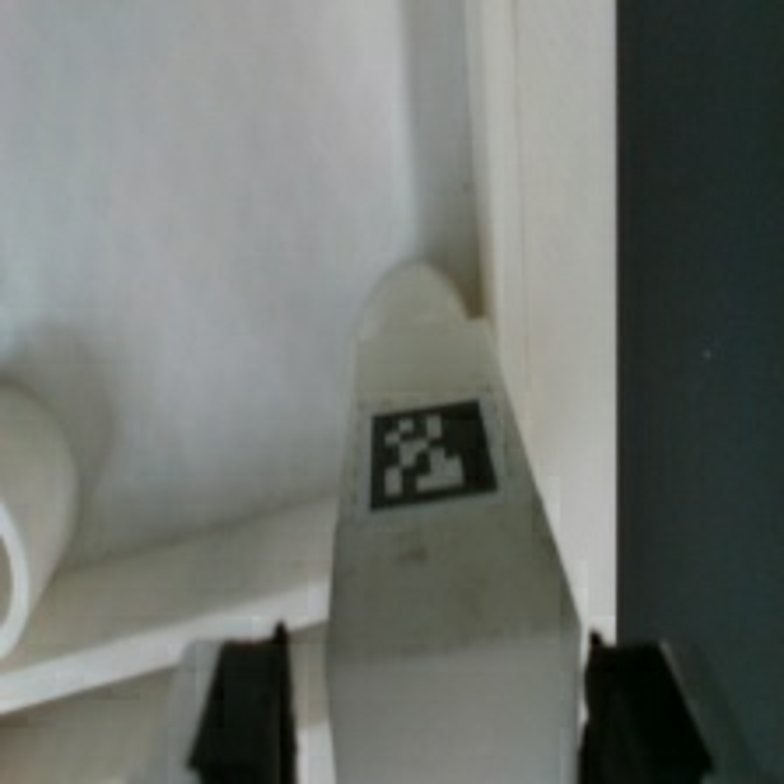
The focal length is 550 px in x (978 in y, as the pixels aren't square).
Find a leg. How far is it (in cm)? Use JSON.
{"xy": [428, 456], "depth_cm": 9.4}
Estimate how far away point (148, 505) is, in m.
0.167
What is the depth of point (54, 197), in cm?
14.6
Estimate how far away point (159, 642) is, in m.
0.147
